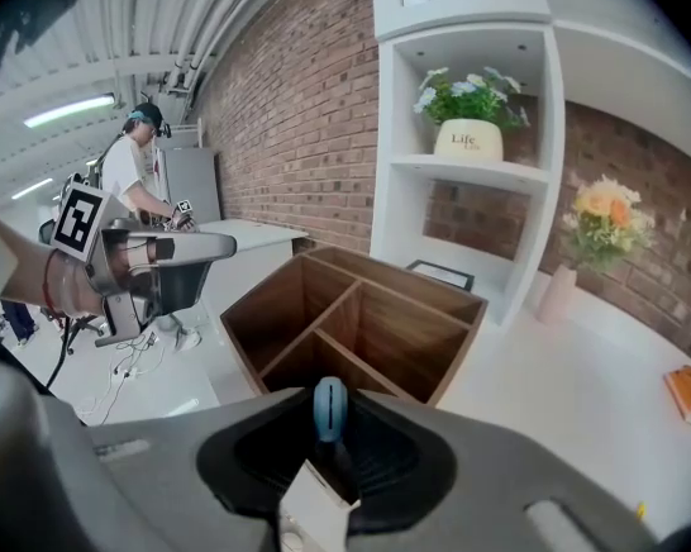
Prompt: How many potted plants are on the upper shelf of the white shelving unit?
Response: There is one potted plant on the upper shelf.

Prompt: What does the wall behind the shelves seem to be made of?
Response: Reddish-brown brick

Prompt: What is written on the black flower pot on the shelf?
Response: The flower pot is cream-coloured rather than black, and it has the word "Life" on it.

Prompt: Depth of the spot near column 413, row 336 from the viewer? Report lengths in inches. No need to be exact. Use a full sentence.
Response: Measured from the camera, the spot near column 413, row 336 is 6 inches away.

